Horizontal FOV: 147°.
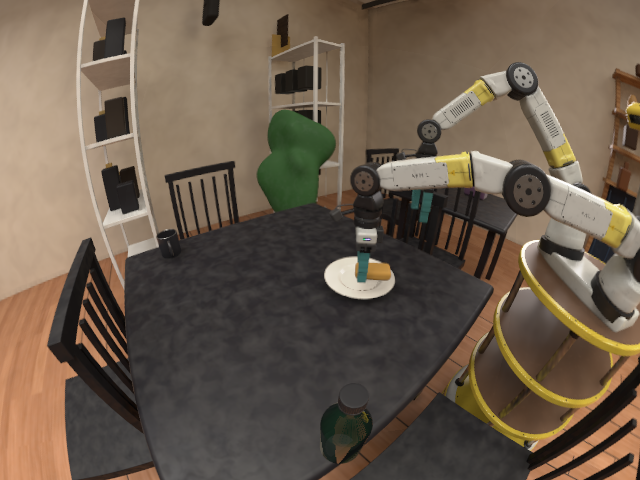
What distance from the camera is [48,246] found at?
5.228ft

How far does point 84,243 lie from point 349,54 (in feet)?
13.572

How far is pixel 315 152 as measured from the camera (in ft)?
5.446

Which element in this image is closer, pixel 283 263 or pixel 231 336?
pixel 231 336

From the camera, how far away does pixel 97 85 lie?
110.2 cm

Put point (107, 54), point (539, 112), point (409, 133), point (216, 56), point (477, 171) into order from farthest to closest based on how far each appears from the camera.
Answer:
point (409, 133) → point (216, 56) → point (107, 54) → point (539, 112) → point (477, 171)

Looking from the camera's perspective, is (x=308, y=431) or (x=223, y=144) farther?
(x=223, y=144)

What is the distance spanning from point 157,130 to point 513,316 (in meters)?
3.167

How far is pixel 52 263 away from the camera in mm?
1666

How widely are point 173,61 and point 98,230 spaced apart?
6.661 feet

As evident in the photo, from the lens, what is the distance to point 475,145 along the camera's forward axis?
265.2cm

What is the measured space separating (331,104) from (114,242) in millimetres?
2750

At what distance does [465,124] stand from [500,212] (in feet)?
6.482

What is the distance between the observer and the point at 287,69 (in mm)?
2728

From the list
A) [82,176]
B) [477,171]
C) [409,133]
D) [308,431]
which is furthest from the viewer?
[409,133]

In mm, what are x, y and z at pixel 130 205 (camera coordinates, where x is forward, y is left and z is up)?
(1315, 1261, 230)

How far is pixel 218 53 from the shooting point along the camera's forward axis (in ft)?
6.974

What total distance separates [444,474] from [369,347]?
475 mm

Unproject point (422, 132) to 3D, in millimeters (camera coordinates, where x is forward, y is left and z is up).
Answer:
(626, -293, 307)

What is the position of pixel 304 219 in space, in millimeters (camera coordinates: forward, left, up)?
(1195, 75, 99)

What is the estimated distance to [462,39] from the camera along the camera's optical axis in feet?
7.026

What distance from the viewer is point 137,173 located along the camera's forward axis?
2.134m

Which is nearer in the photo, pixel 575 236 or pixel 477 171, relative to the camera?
pixel 477 171
